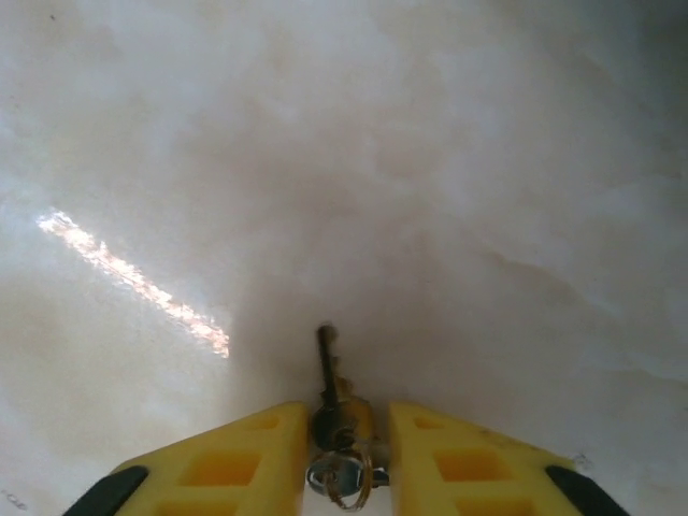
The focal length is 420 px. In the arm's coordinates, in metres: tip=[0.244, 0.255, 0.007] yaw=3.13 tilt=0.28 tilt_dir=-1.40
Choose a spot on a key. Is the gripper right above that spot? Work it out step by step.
Key: at (326, 371)
Spot straight below the gripper: (347, 422)
Error right in the picture ≈ -0.004 m
Error up in the picture ≈ 0.012 m
Picture right, in the arm's axes = (cos(yaw), sin(yaw)) = (cos(3.13), sin(3.13)) = (-1.000, 0.012)
Picture up, in the arm's axes = (-sin(yaw), cos(yaw)) = (-0.012, -1.000)
Move = error right · picture right + error up · picture up = -0.004 · (-1.000, 0.012) + 0.012 · (-0.012, -1.000) = (0.004, -0.012) m
Goal = tip + move = (0.244, 0.255) + (0.004, -0.012) = (0.248, 0.243) m
Distance to move = √(0.004² + (-0.012)²) = 0.013 m
Lined up (within 0.02 m)? 0.013 < 0.02, so yes
